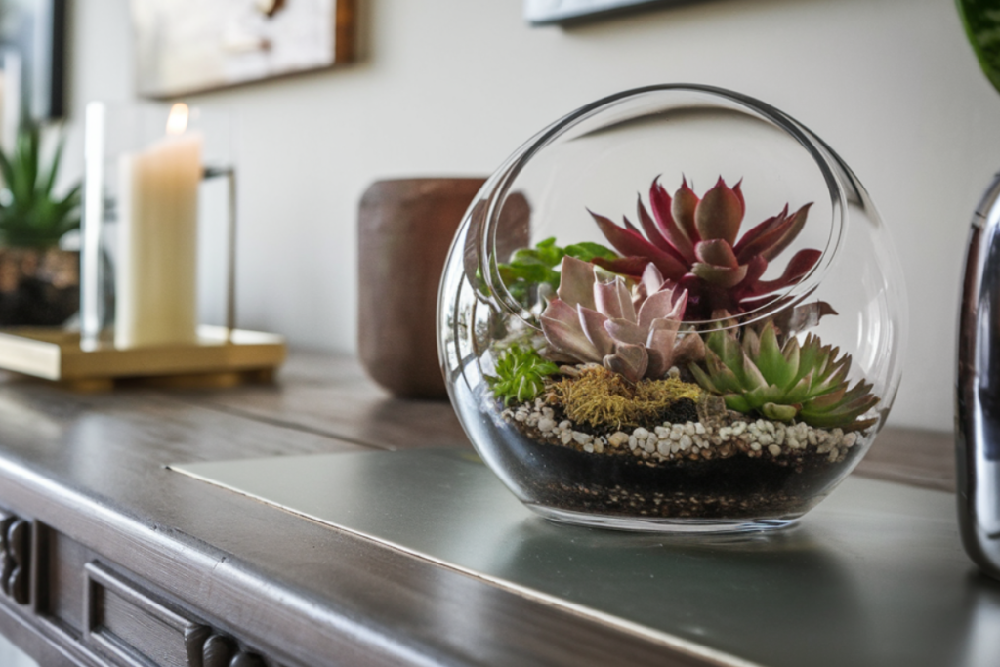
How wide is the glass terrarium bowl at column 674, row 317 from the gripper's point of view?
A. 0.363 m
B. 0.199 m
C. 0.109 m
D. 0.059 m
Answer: B
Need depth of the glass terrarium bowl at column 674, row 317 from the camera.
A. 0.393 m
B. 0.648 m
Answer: B
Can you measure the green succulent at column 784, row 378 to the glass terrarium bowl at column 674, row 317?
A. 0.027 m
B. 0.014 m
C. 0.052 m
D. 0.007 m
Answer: C
